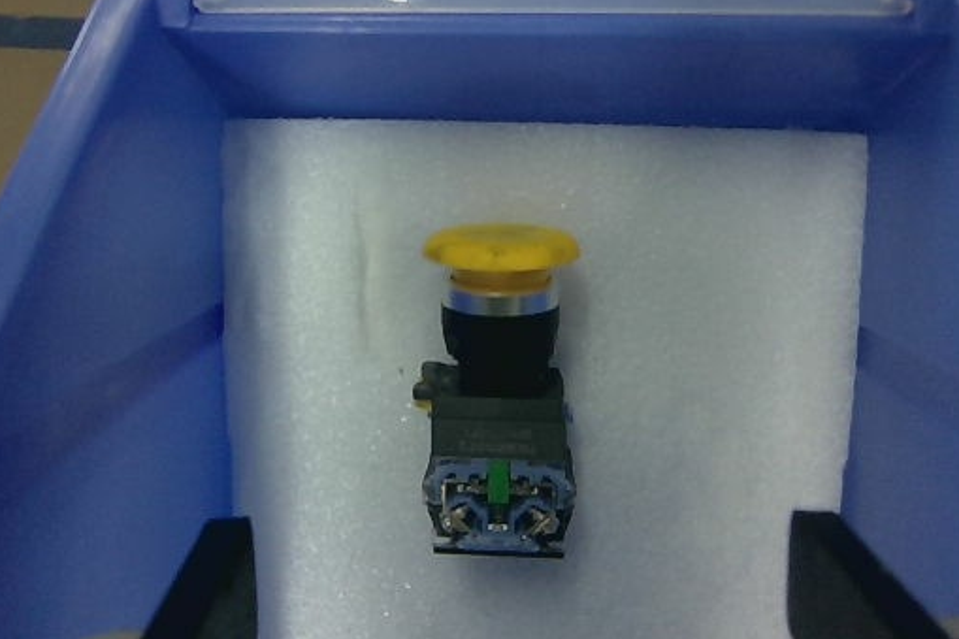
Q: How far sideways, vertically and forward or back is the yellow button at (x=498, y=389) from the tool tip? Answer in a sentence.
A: The displacement from the fingertips to the yellow button at (x=498, y=389) in the end-effector frame is 0.000 m to the left, 0.010 m up and 0.055 m forward.
